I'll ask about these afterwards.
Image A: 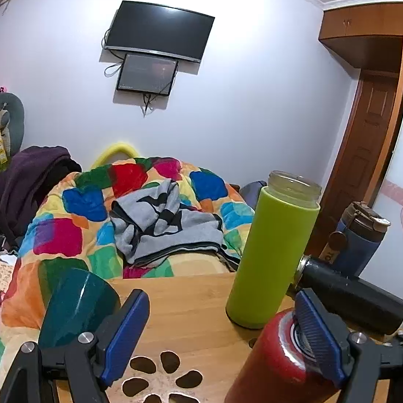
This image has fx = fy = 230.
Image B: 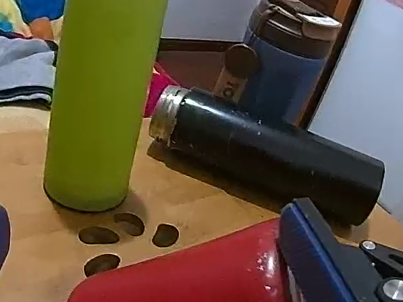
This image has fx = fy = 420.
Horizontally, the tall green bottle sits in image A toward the right.
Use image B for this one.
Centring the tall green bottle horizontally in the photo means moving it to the right.
